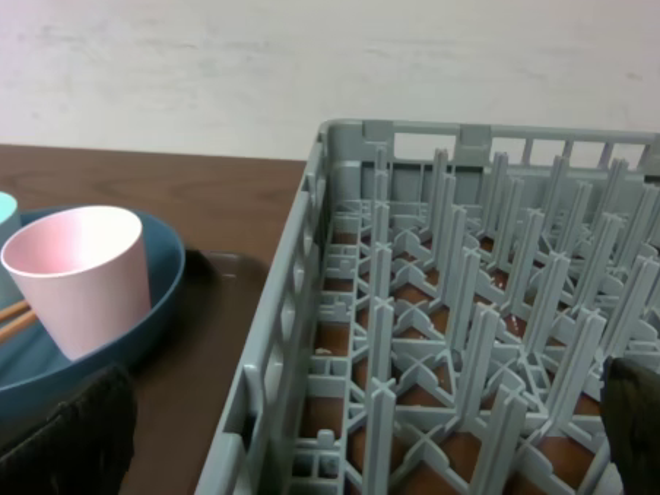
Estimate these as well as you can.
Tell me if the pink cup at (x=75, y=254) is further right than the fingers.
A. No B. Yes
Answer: A
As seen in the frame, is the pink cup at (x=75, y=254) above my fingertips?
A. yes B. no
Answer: A
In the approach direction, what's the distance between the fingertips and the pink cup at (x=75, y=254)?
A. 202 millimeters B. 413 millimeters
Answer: A
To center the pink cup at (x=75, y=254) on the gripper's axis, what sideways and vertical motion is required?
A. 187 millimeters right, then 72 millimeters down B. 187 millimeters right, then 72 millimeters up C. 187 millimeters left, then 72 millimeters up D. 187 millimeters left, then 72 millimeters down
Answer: D
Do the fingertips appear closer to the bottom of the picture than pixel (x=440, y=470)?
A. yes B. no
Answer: B
